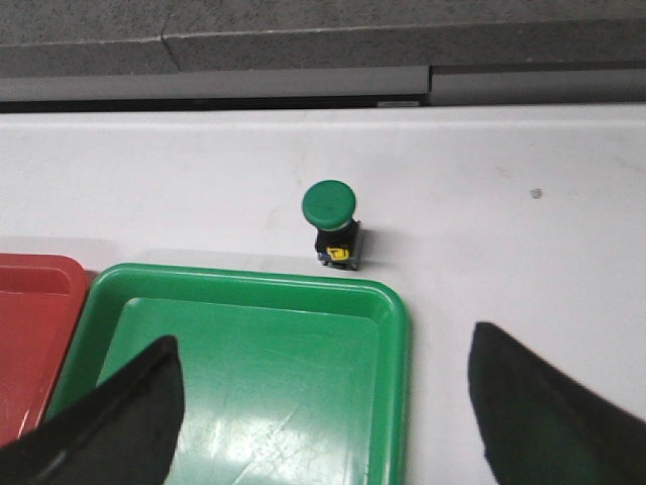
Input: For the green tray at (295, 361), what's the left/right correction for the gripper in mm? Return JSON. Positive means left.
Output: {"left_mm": 23}
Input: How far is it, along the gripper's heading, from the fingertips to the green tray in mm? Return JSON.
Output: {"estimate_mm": 213}
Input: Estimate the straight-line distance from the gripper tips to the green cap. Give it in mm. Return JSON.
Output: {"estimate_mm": 230}
